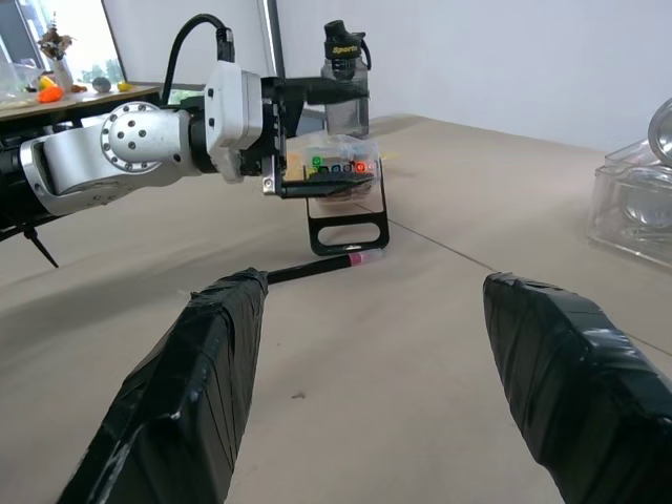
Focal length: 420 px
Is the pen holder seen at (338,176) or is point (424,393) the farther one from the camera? the pen holder seen at (338,176)
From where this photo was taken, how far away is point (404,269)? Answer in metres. 0.361 m
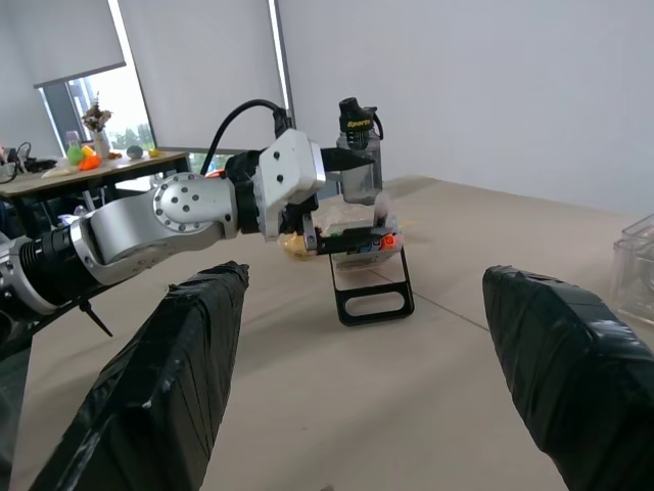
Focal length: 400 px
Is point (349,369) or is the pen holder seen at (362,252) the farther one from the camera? the pen holder seen at (362,252)
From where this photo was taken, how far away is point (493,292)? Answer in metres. 0.096 m
